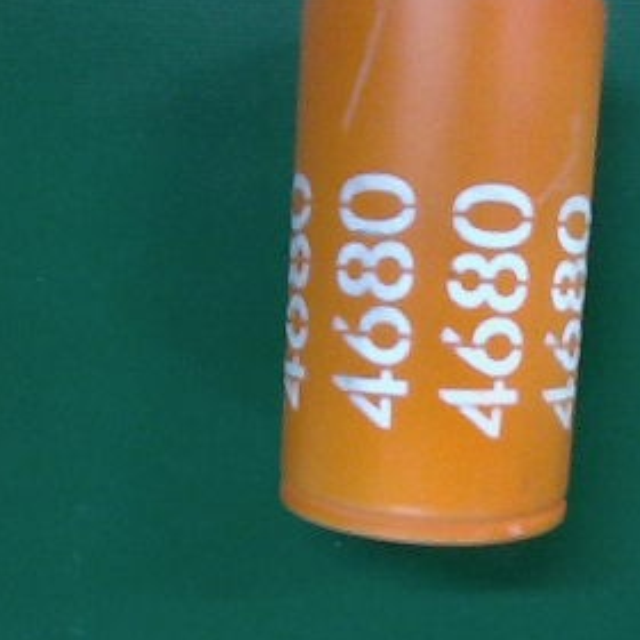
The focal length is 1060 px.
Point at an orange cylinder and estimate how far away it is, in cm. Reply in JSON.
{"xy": [453, 74], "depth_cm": 14.2}
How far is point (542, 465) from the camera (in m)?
0.156
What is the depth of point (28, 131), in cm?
18.0
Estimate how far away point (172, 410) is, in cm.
18.7
